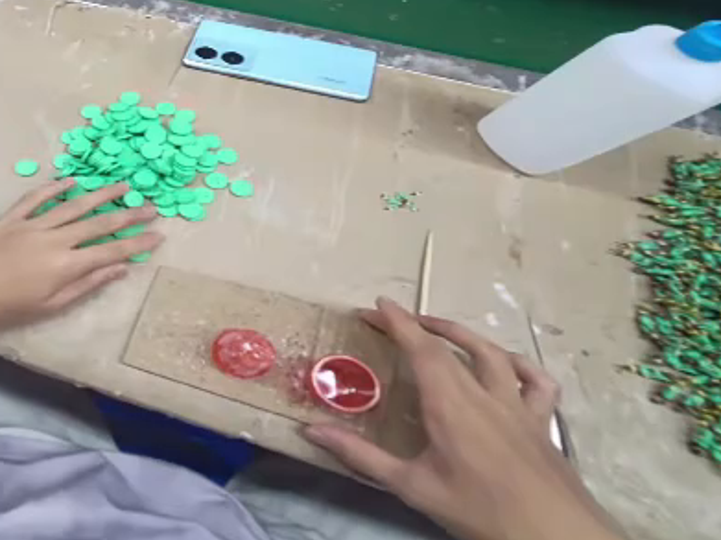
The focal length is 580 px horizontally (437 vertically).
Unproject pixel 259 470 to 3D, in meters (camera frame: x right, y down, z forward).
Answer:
(-0.099, 0.238, 0.646)

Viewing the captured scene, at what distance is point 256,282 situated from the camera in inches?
17.28

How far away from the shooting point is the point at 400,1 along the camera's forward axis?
1.905 feet

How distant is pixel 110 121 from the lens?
42.1cm

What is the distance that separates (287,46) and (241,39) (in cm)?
4.2

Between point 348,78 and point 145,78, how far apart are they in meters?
0.177

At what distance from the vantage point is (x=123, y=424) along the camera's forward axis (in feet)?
2.022

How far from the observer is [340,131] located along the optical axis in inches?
19.95

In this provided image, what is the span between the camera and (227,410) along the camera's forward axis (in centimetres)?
40.8

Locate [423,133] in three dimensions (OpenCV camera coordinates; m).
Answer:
(0.058, -0.147, 0.535)

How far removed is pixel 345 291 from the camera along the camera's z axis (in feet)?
1.505

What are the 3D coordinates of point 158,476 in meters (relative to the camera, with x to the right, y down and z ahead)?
(-0.158, 0.216, 0.525)

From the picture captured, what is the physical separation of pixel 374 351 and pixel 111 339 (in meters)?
0.168

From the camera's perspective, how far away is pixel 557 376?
504mm

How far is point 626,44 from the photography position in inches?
16.71
